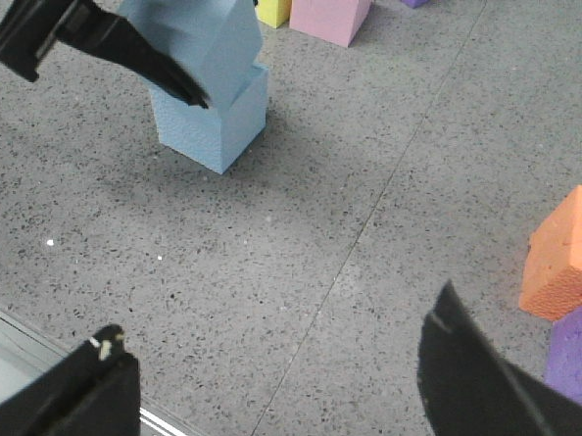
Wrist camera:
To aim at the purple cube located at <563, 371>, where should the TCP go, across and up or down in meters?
You'd go 0.163 m to the right and 0.102 m down.
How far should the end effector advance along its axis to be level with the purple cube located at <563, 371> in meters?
0.129 m or so.
